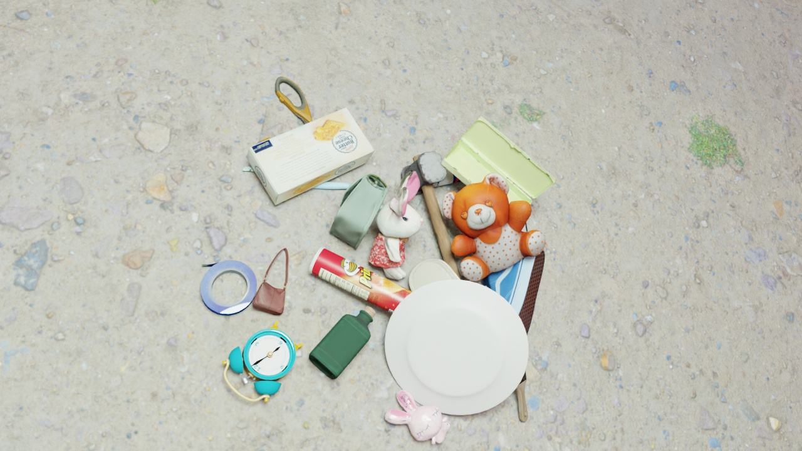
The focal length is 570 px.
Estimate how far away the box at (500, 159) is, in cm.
107.8
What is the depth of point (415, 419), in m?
0.949
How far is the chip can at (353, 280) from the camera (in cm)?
100.7
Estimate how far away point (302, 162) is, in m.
1.033
